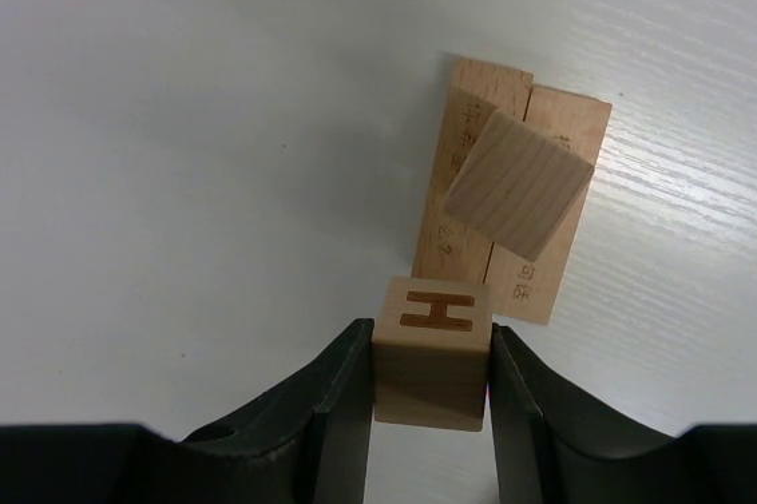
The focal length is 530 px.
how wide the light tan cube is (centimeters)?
3
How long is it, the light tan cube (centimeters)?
4
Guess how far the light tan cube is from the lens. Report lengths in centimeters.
12
